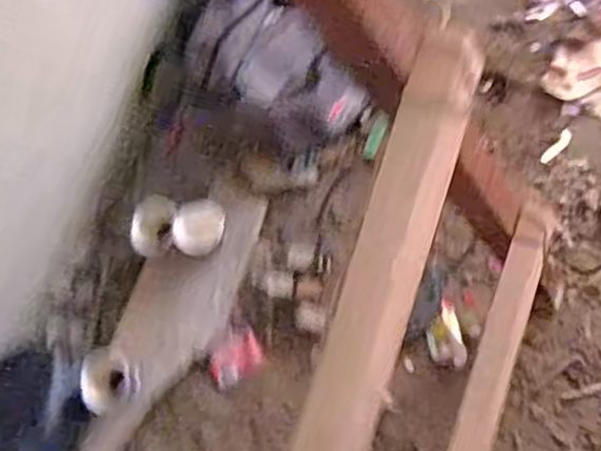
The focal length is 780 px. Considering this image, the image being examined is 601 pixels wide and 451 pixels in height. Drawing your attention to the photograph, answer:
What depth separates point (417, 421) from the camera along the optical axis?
127.5 centimetres

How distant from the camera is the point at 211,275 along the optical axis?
1.479m

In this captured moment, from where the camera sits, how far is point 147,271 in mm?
1443

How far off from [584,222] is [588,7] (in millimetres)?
412

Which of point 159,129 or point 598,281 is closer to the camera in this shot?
point 598,281

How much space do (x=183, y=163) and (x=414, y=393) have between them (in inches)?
21.24

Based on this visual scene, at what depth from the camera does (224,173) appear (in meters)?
1.366

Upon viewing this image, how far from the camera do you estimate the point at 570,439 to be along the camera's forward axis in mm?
1225

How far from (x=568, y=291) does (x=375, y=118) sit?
1.503ft

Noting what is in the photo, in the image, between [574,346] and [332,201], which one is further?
[332,201]

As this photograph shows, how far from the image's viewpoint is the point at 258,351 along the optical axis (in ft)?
4.463

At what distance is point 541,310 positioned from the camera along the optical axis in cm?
126.5

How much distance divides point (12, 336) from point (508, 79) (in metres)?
0.923

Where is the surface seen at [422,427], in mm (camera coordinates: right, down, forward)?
(201, 330, 1273)

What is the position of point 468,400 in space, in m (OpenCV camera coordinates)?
(0.276, 0.290, 1.271)

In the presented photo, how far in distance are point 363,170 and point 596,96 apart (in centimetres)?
44.4

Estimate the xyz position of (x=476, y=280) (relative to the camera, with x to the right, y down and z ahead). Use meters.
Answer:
(0.298, 0.094, 1.297)

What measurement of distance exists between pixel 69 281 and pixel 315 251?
404 mm

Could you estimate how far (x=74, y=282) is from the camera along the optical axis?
1398 mm

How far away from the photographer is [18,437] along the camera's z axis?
1325 mm
